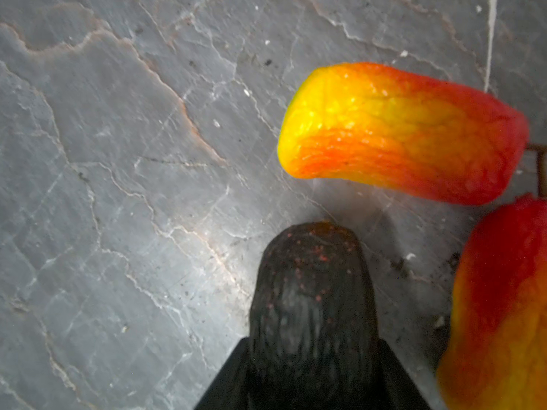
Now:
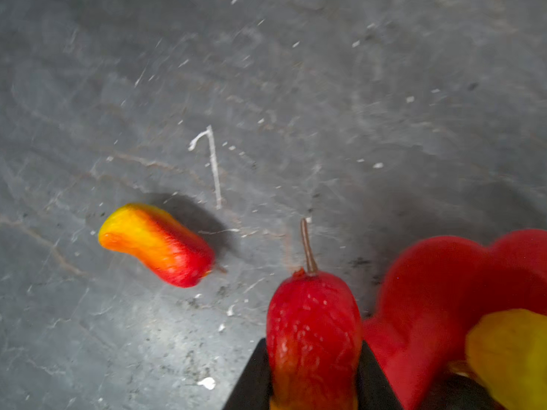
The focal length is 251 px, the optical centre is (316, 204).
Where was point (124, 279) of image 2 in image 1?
[290, 189]
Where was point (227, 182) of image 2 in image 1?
[510, 55]
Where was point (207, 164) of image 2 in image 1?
[479, 8]
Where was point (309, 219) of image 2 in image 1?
out of view
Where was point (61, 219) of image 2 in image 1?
[198, 53]
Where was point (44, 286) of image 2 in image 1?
[159, 165]
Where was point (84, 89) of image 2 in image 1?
out of view
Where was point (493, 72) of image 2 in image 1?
out of view
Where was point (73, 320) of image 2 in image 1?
[200, 234]
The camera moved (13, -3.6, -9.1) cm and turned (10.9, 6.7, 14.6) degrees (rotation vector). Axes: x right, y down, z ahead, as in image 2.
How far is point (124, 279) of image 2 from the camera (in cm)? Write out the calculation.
Same point in image 1: (290, 189)
Lens distortion: small, but non-square pixels can throw off triangulation
Depth by eye ≈ 19.9 cm
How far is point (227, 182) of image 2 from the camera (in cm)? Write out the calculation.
Same point in image 1: (510, 55)
Lens distortion: small, but non-square pixels can throw off triangulation
Depth by eye ≈ 21.4 cm
